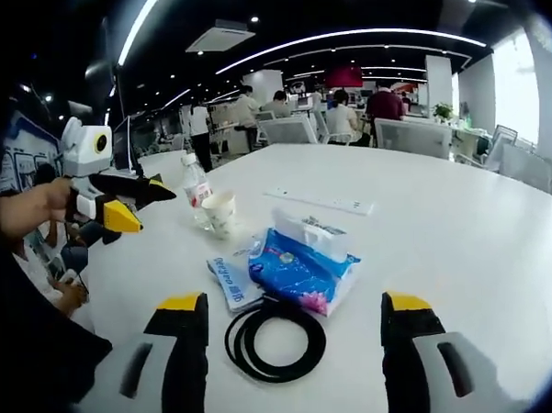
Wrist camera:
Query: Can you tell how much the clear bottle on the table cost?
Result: No, I can't tell its price.
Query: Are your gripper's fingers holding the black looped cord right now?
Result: No, the black looped cord is lying on the table.
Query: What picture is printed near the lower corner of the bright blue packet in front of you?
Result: It has a pink flower printed on it.
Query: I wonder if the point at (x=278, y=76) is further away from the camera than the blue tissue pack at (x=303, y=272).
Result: yes
